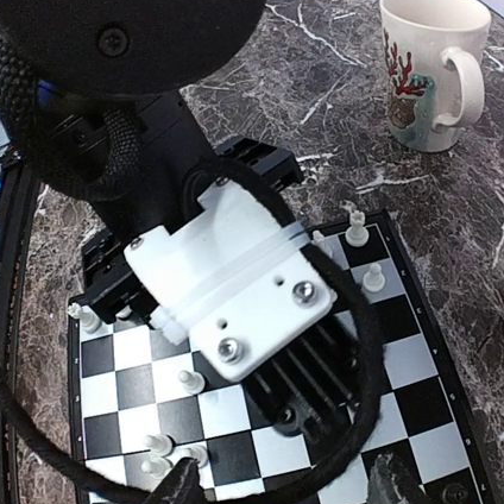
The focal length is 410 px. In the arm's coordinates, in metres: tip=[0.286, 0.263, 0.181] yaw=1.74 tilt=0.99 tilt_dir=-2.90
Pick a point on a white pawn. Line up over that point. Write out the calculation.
White pawn: at (358, 234)
Spot straight below the gripper: (287, 478)
Gap right in the picture ≈ 0.037 m
Gap up in the picture ≈ 0.174 m
Picture right, in the arm's axes = (cos(yaw), sin(yaw)) = (cos(1.74), sin(1.74)) = (-0.168, 0.986)
Picture up, in the arm's axes = (-sin(yaw), cos(yaw)) = (-0.986, -0.168)
Move = gap right × picture right + gap up × picture up = 0.037 × (-0.168, 0.986) + 0.174 × (-0.986, -0.168) = (-0.178, 0.007) m
Goal = tip + move = (0.286, 0.263) + (-0.178, 0.007) = (0.108, 0.270) m
Distance to move = √((-0.178)² + 0.007²) = 0.178 m
Already lined up (within 0.02 m)? 0.178 ≥ 0.02, so no
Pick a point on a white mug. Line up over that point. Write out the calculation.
White mug: at (429, 43)
Spot straight below the gripper: (287, 478)
Gap right in the picture ≈ 0.103 m
Gap up in the picture ≈ 0.276 m
Picture right, in the arm's axes = (cos(yaw), sin(yaw)) = (cos(1.74), sin(1.74)) = (-0.168, 0.986)
Picture up, in the arm's axes = (-sin(yaw), cos(yaw)) = (-0.986, -0.168)
Move = gap right × picture right + gap up × picture up = 0.103 × (-0.168, 0.986) + 0.276 × (-0.986, -0.168) = (-0.289, 0.055) m
Goal = tip + move = (0.286, 0.263) + (-0.289, 0.055) = (-0.003, 0.318) m
Distance to move = √((-0.289)² + 0.055²) = 0.294 m
Already lined up (within 0.02 m)? 0.294 ≥ 0.02, so no
